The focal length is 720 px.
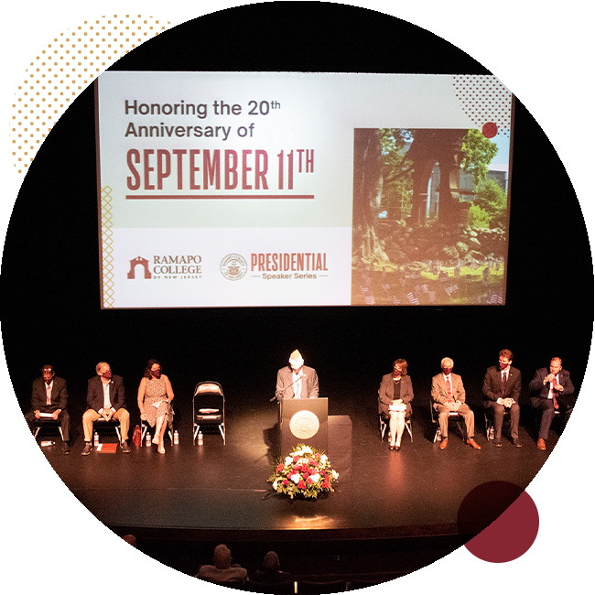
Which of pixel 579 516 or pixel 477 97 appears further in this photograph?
pixel 477 97

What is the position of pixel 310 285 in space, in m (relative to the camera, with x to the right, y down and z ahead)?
(0.16, -0.15, 8.88)

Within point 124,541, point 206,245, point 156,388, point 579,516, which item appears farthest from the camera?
point 206,245

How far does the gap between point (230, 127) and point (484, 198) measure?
10.5ft

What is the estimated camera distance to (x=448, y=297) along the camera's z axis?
894 cm

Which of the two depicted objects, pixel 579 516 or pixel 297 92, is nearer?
pixel 579 516

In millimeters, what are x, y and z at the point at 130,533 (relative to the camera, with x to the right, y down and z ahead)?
(-1323, 1867, 5672)

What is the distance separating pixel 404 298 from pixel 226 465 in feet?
10.6

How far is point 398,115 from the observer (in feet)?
28.0

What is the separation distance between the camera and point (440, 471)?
269 inches

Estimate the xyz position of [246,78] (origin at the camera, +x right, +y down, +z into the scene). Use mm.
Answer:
(-595, -2569, 8391)

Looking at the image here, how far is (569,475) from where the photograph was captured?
6777 mm

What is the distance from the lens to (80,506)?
6.07 m

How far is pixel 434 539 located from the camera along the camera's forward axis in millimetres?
5758

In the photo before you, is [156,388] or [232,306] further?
[232,306]

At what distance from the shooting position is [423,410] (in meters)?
8.59

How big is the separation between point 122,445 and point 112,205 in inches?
114

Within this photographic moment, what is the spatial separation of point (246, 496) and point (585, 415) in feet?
14.7

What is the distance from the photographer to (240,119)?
27.6 feet

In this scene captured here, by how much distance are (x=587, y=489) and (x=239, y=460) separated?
10.7 feet

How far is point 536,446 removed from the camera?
7488 millimetres

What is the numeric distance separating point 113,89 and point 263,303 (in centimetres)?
309

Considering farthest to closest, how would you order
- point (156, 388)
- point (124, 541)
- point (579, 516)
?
point (156, 388) → point (579, 516) → point (124, 541)
